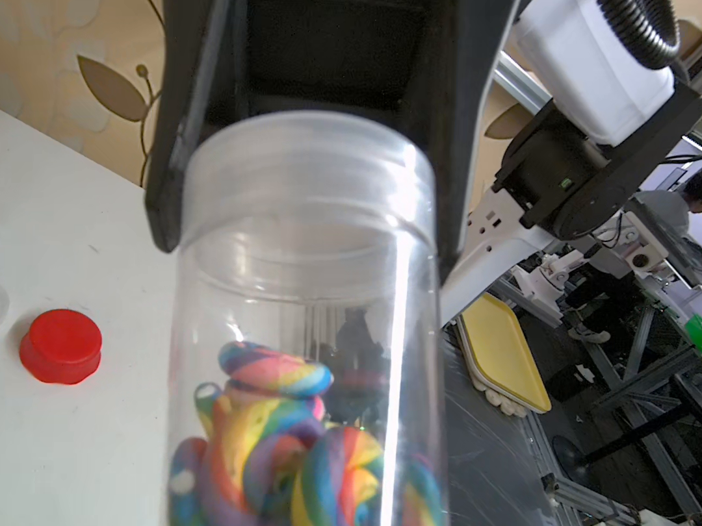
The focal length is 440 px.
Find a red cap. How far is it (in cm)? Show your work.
Pixel: (62, 343)
Opposite edges: (57, 382), (63, 309)
Span in pixels = sqrt((63 - 57)^2 + (382 - 309)^2) = 73 px
Real span: about 6.8 cm
Depth = focal length * real span / span in pixels = 440 * 6.8 / 73 = 41.0 cm
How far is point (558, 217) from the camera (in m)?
0.37
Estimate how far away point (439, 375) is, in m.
0.09
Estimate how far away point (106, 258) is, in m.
0.55
